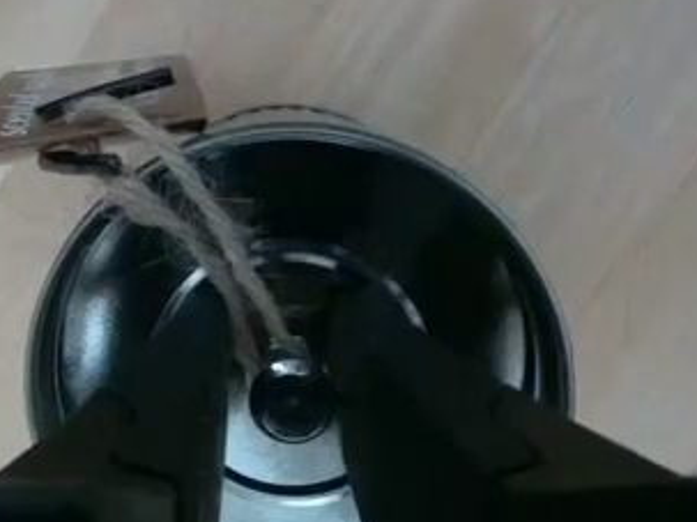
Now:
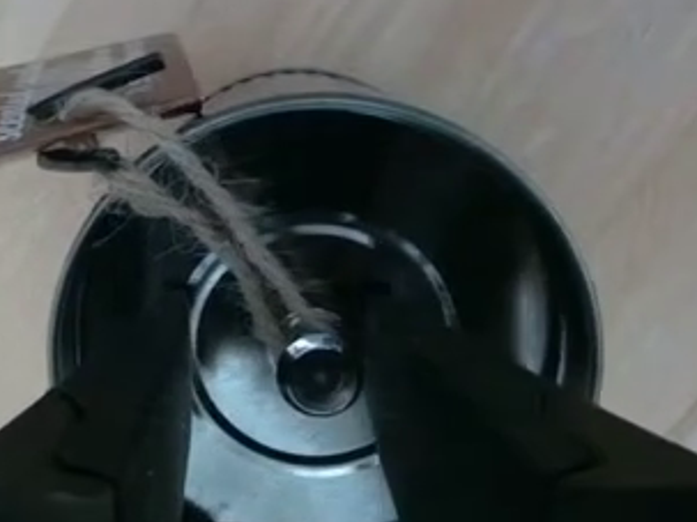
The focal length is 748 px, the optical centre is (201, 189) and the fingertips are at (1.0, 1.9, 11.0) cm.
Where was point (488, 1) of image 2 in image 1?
[480, 64]
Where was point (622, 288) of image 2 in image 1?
[620, 345]
